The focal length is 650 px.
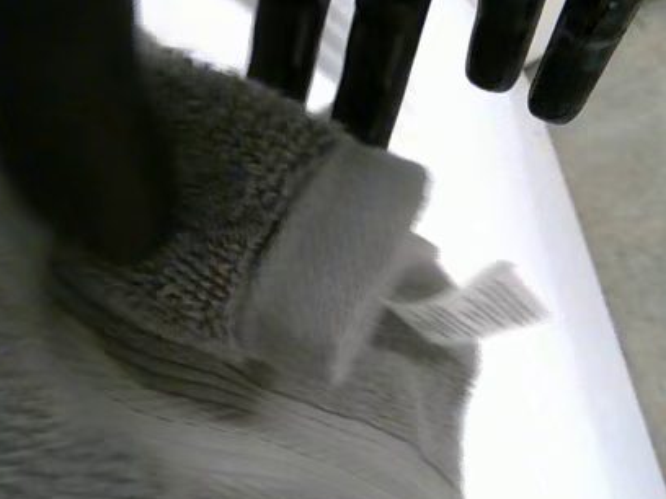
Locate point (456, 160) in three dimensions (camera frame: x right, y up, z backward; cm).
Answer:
(9.0, 6.5, -47.6)

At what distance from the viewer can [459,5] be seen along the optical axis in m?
0.68

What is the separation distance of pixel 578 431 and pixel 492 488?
153 mm

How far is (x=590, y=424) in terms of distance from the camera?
1.548ft

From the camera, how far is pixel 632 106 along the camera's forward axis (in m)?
0.72

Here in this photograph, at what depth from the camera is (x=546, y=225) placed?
59.2 cm

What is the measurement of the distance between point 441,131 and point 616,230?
11.93 inches

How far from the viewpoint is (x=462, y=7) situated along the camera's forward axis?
2.254ft

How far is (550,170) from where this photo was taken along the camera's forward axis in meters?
0.71

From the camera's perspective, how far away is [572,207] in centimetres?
71.2

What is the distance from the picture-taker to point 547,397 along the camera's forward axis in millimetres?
428

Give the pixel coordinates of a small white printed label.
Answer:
(477,305)

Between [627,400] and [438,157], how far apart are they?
11.81 inches

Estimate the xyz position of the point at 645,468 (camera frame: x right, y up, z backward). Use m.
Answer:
(0.258, -0.181, -0.536)
